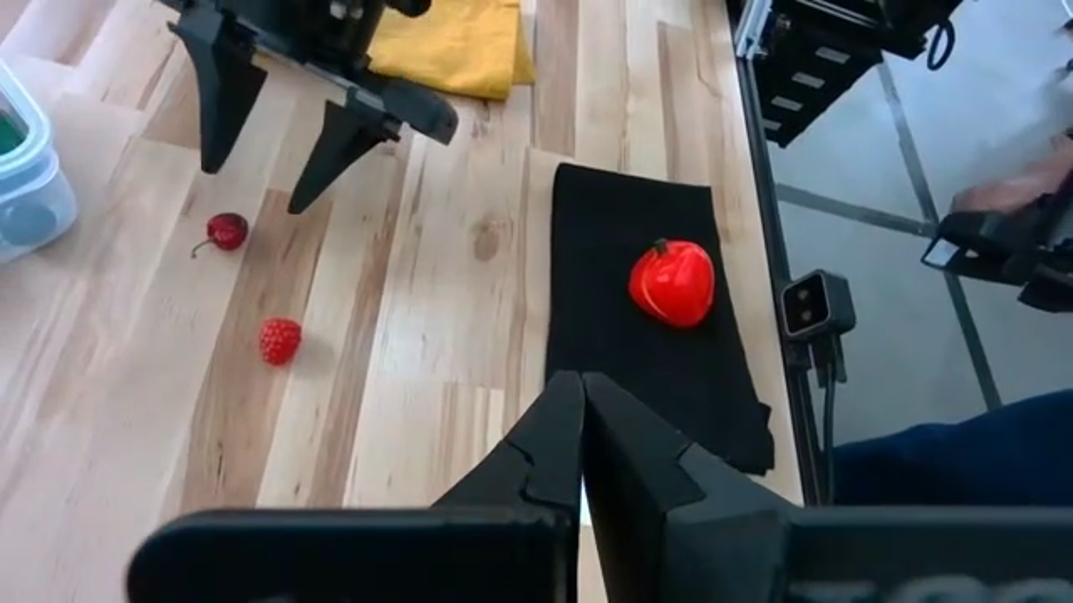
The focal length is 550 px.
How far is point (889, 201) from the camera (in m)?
2.062
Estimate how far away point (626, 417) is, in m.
0.082
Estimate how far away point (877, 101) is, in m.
2.354
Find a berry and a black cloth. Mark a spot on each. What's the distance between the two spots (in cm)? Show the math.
Berry: at (280, 332), depth ≈ 31.3 cm
Black cloth: at (679, 367), depth ≈ 38.4 cm
Gap across the image ≈ 25.0 cm
Depth gap = 38.4 - 31.3 = 7.1 cm
Distance = √(gap across the image² + depth gap²) = √(25.0² + 7.1²) = 26.0 cm
